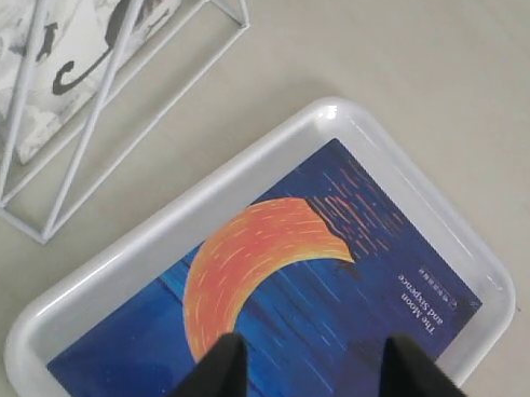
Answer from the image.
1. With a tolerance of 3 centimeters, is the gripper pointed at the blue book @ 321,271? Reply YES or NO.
NO
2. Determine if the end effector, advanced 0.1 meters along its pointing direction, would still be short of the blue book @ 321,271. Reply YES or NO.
YES
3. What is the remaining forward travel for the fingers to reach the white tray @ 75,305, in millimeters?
144 millimeters
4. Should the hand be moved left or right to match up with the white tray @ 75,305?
left
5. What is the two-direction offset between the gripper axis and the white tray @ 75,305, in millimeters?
124 millimeters left, 61 millimeters down
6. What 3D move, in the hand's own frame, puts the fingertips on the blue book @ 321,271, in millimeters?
3 millimeters right, 62 millimeters down, 188 millimeters forward
